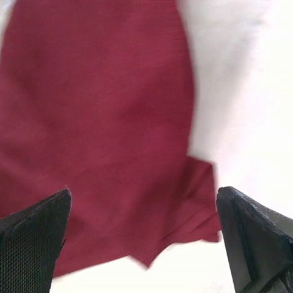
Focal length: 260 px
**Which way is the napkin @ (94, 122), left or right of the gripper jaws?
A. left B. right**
A

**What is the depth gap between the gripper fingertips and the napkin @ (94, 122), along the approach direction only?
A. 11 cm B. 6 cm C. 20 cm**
A

